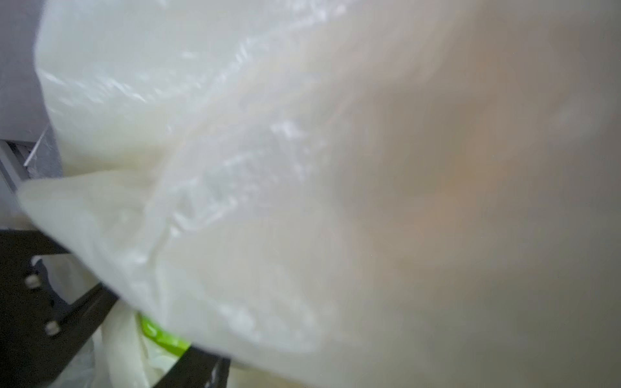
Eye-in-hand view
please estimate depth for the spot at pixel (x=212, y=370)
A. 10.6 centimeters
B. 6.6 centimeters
B.
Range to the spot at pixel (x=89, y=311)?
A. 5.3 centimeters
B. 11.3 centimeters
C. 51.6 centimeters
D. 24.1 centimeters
B.
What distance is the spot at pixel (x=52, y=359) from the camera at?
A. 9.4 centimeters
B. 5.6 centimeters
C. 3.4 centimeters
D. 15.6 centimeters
A.
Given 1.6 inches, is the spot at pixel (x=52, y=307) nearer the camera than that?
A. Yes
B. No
B.
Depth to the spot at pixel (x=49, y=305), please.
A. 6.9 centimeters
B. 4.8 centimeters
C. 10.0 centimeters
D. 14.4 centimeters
C.
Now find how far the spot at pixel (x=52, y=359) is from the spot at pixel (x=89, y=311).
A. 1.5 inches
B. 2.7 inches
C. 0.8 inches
C.
